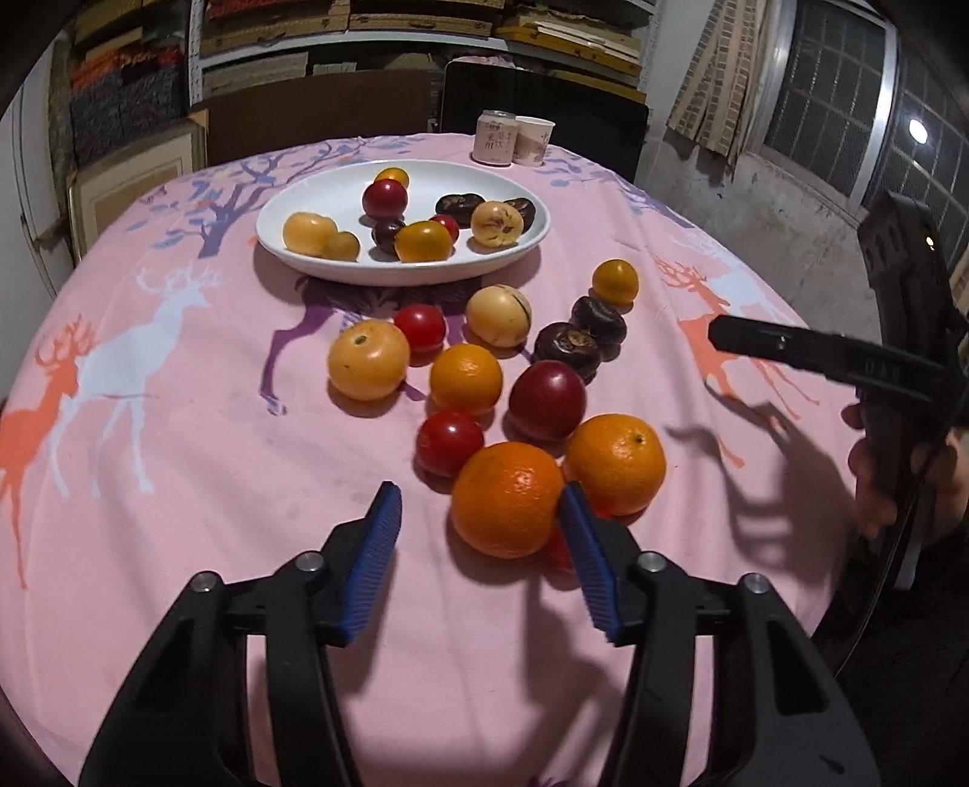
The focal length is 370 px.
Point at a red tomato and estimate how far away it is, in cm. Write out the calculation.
Pixel: (449, 435)
Edge pixels: (422, 468), (470, 416)
Size in pixels = √((470 − 422)² + (468 − 416)²) = 71 px
Real size ≈ 2.9 cm
Depth = focal length × real size ÷ size in pixels = 370 × 2.9 ÷ 71 = 15.1 cm
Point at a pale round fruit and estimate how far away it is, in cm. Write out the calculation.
Pixel: (499, 312)
Edge pixels: (466, 316), (531, 316)
Size in pixels = 531 − 466 = 65 px
Real size ≈ 3.8 cm
Depth = focal length × real size ÷ size in pixels = 370 × 3.8 ÷ 65 = 21.6 cm
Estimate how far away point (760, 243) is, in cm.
109.4
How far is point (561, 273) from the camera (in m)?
0.294
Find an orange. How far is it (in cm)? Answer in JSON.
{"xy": [506, 493], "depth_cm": 12.2}
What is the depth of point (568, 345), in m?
0.205
